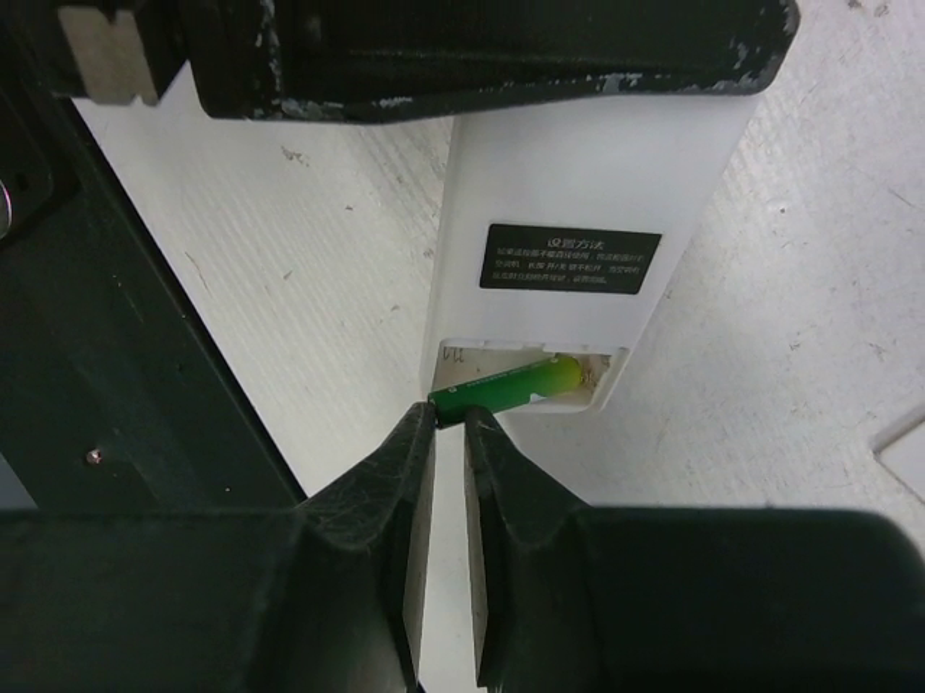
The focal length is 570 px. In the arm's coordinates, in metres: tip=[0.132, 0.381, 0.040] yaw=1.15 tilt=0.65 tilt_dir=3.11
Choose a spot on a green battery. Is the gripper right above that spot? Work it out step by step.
Green battery: at (554, 376)
Where the gripper would land: (448, 416)
Error right in the image ≈ 0.026 m
Error up in the image ≈ 0.008 m
Image right, in the arm's axes = (cos(yaw), sin(yaw)) = (cos(1.15), sin(1.15)) = (0.408, 0.913)
Image up, in the arm's axes = (-sin(yaw), cos(yaw)) = (-0.913, 0.408)
Move = error right · image right + error up · image up = 0.026 · (0.408, 0.913) + 0.008 · (-0.913, 0.408) = (0.003, 0.027) m
Goal = tip + move = (0.132, 0.381) + (0.003, 0.027) = (0.135, 0.408) m
Distance to move = √(0.003² + 0.027²) = 0.027 m
Lined up (within 0.02 m)? 0.027 ≥ 0.02, so no
